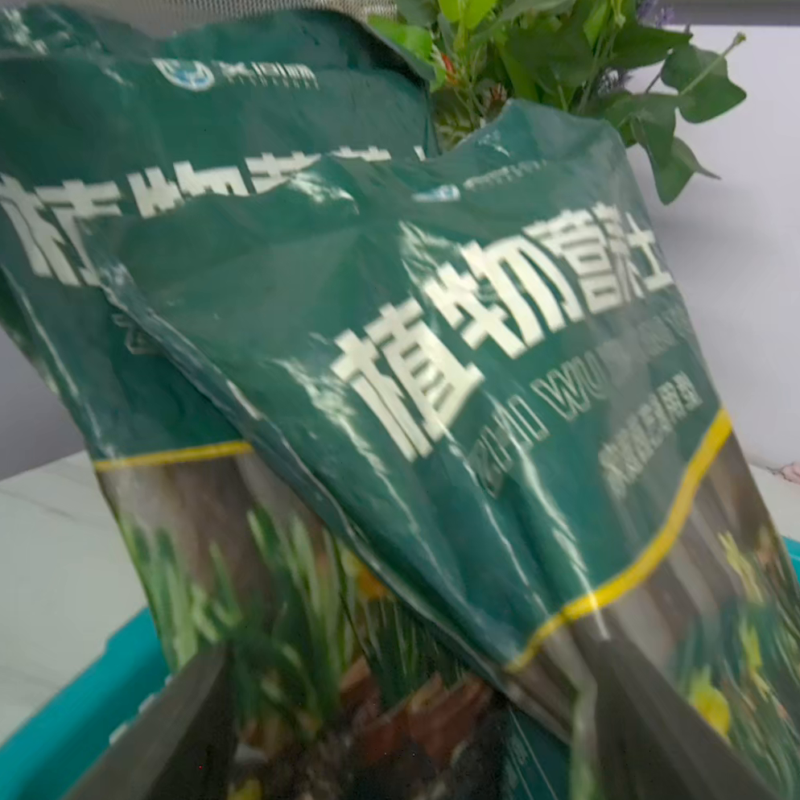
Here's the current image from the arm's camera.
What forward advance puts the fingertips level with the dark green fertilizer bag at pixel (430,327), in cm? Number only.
5.5
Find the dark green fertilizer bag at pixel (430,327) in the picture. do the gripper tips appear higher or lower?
lower
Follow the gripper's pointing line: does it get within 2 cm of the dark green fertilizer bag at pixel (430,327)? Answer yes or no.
no
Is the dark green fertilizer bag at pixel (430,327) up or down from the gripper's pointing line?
up
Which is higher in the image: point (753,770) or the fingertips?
the fingertips
